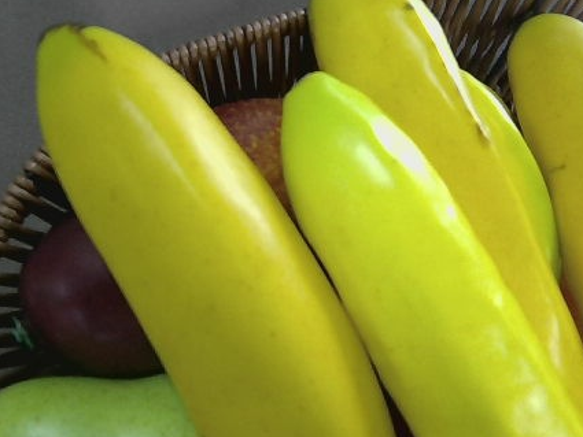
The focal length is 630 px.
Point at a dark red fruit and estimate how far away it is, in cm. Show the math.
Position in the image: (78, 313)
Edges: (38, 246), (113, 376)
Apparent size = sqrt((113 - 38)**2 + (376 - 246)**2) = 150 px
Physical size ~ 4.1 cm
Depth = focal length * physical size / apparent size = 630 * 4.1 / 150 = 17.2 cm
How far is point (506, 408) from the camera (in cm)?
13.3
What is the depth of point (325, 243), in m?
0.142
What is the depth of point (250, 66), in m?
0.211
